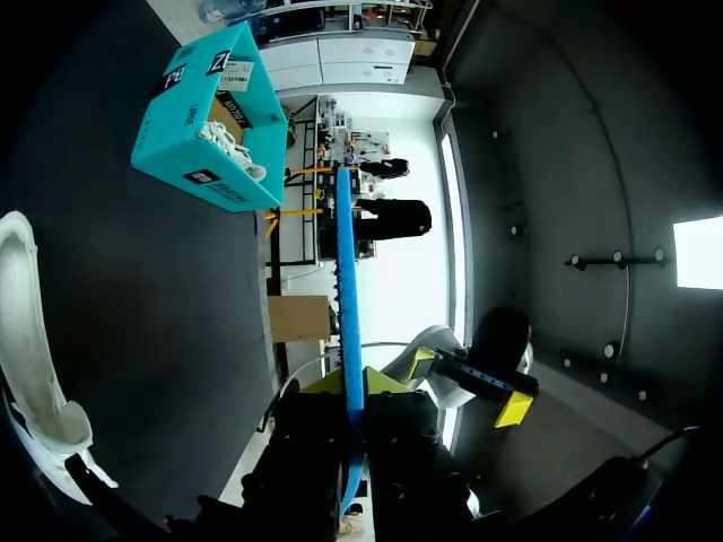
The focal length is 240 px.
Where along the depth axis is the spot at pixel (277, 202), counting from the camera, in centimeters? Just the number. 56.2
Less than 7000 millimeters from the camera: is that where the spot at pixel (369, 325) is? Yes
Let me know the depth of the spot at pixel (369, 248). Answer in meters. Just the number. 2.809
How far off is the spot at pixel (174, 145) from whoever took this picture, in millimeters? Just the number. 207
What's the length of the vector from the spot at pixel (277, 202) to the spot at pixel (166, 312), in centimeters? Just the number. 37.5
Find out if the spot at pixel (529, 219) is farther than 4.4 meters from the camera No
